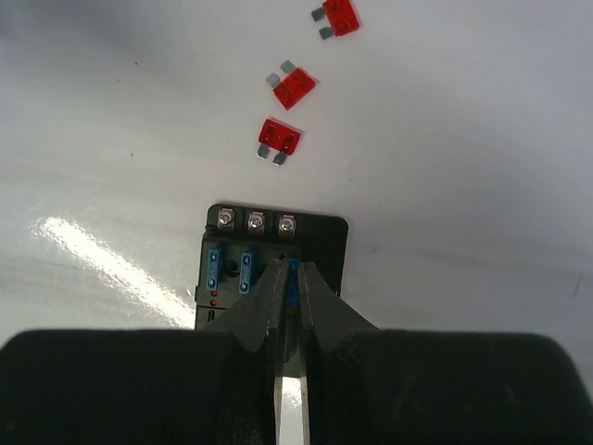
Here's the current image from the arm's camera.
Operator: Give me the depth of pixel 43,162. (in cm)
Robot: I'd say 18.3 cm.
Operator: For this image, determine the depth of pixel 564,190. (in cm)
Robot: It's 18.5 cm away.
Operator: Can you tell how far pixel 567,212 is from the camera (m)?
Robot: Roughly 0.186 m.
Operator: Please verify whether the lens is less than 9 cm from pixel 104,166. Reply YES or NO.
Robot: NO
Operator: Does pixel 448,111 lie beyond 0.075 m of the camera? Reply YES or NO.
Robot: YES
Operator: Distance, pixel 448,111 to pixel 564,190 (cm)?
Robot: About 7.3 cm, straight-line.
